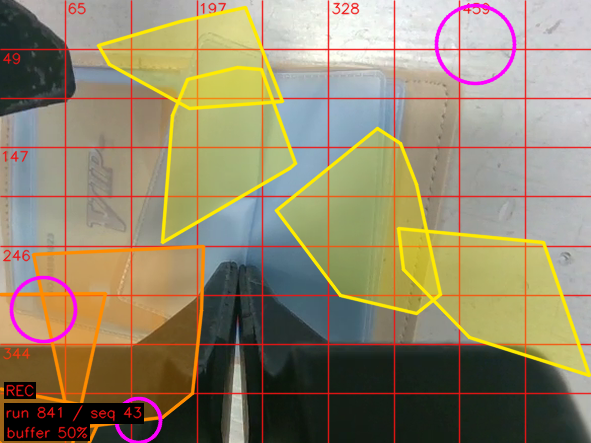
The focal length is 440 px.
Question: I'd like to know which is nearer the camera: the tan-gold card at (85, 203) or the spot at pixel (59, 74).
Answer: spot at pixel (59, 74)

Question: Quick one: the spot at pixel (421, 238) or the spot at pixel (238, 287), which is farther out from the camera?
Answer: spot at pixel (421, 238)

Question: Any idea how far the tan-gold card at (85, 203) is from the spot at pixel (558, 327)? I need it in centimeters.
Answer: 16.1

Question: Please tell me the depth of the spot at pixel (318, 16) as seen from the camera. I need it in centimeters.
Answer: 13.6

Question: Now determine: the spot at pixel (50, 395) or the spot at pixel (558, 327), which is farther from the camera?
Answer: spot at pixel (558, 327)

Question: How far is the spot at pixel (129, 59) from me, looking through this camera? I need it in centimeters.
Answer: 14.8

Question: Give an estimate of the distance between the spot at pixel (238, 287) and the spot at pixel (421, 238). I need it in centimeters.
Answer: 5.9

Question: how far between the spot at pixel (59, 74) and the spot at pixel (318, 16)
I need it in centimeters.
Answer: 8.0

